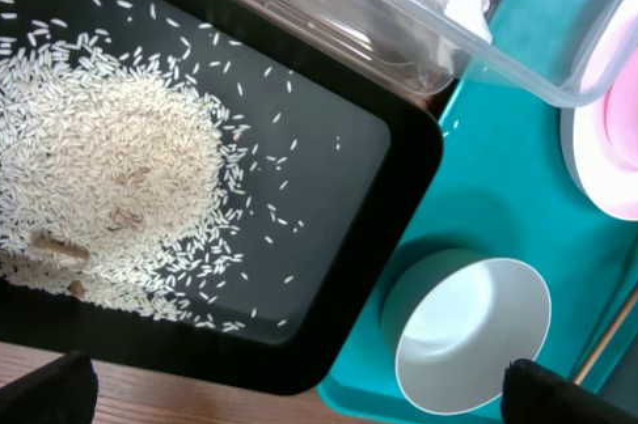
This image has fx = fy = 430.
how far from the black tray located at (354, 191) are the gripper tips right now
Answer: roughly 19.0 centimeters
fingertips—the bowl located at (467, 302) distance?
Answer: 26.7 centimeters.
